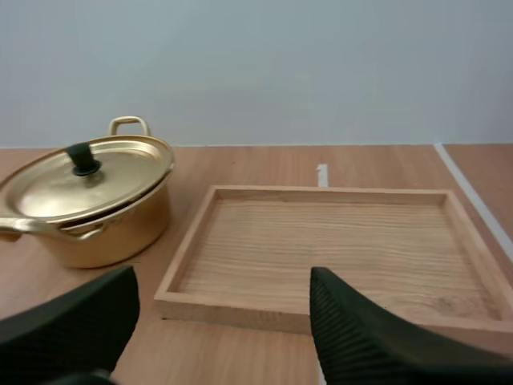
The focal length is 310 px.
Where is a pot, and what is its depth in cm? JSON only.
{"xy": [91, 200], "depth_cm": 27.2}
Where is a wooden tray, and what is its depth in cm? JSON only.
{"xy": [409, 248], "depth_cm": 27.8}
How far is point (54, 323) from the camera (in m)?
0.071
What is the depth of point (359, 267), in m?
0.266
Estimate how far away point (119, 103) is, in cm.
48.4
